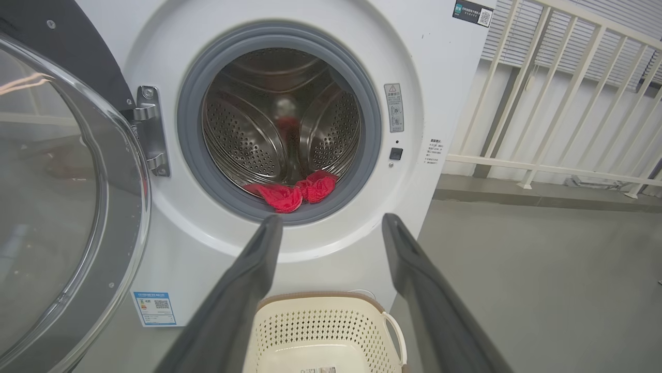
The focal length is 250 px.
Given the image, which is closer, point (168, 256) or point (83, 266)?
point (83, 266)

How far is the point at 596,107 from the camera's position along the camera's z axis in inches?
54.37

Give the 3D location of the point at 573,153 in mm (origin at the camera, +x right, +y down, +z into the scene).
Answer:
(1505, -185, 1513)

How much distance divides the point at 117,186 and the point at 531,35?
1.793 m

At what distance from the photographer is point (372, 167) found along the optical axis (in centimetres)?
47.6

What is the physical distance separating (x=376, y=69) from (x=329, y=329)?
1.829 ft

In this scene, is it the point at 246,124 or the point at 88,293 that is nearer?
the point at 88,293

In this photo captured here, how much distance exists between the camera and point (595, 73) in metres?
1.283

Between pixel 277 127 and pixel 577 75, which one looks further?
pixel 577 75

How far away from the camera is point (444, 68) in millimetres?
397

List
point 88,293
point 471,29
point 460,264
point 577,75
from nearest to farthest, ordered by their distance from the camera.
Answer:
point 88,293 < point 471,29 < point 460,264 < point 577,75

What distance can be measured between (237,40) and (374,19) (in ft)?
0.649

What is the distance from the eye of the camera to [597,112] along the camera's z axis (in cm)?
139.3

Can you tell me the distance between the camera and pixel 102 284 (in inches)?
10.37

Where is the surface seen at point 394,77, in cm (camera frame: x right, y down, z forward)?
(10.3, -17.2, 40.9)

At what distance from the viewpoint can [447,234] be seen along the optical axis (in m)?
1.097

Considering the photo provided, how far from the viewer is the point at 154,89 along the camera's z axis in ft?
1.174

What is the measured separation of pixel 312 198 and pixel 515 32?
1477mm

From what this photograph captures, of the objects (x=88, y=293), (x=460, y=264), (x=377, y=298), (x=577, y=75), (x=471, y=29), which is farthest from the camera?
(x=577, y=75)

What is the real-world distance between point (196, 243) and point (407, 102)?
1.501ft

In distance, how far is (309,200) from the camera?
0.532 metres

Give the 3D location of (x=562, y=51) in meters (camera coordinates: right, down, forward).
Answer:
(1.183, -0.674, 1.224)

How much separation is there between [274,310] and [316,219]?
218 mm
